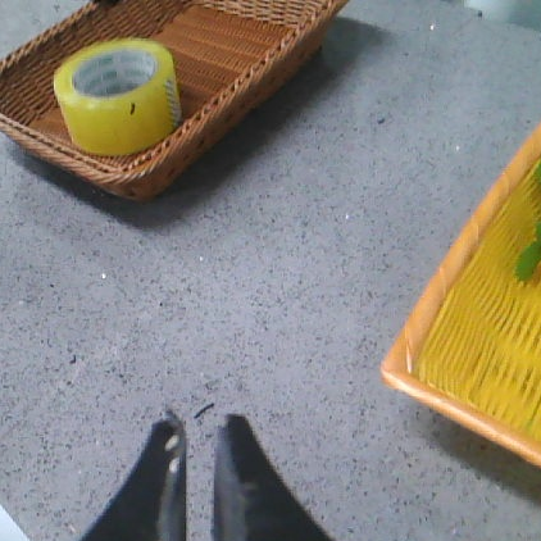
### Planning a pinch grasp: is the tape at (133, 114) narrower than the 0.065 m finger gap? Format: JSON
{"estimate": false}

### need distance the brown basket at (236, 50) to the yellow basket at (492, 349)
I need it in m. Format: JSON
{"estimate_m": 0.420}

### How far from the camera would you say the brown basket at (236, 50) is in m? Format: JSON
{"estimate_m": 0.659}

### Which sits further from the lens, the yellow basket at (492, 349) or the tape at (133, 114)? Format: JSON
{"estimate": "tape"}

